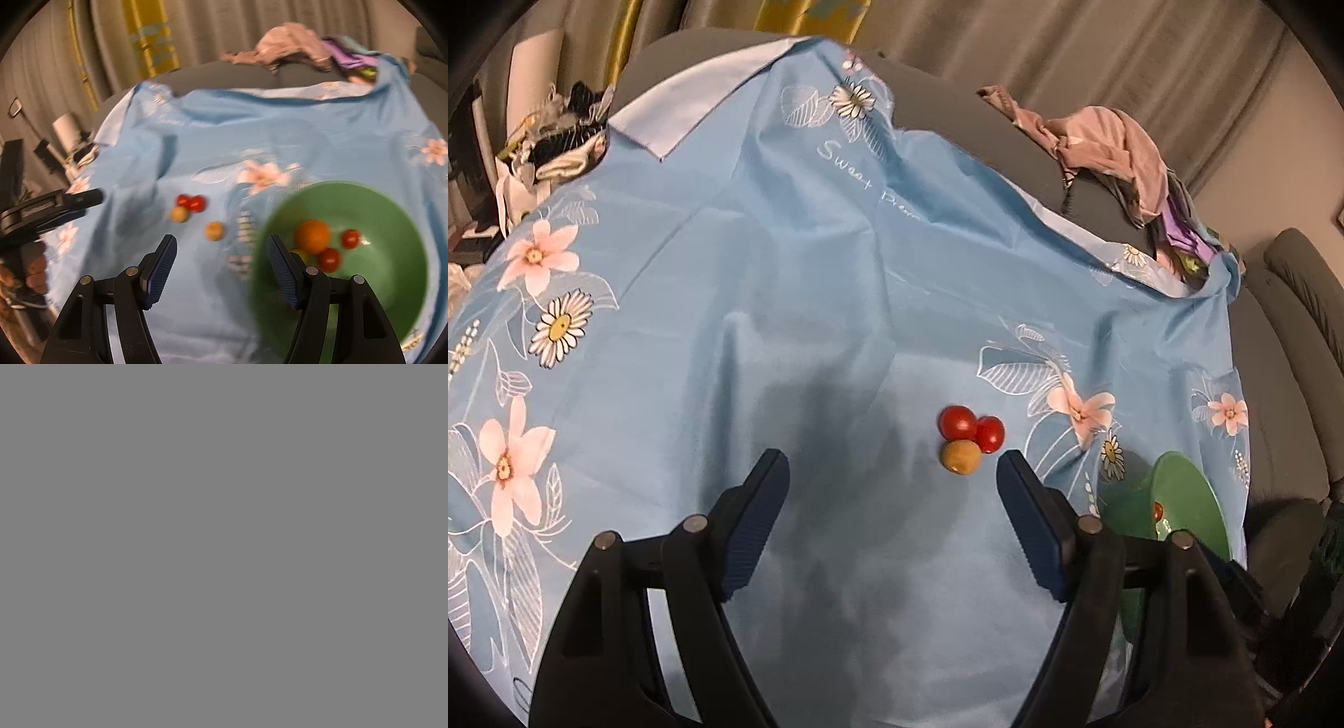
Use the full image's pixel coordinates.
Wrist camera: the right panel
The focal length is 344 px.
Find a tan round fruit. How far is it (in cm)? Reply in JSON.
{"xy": [959, 457], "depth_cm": 23.1}
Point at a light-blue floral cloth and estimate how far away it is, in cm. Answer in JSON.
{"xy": [785, 314], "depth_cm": 23.5}
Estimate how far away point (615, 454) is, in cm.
15.1
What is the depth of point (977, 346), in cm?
30.5
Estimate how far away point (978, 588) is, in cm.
19.3
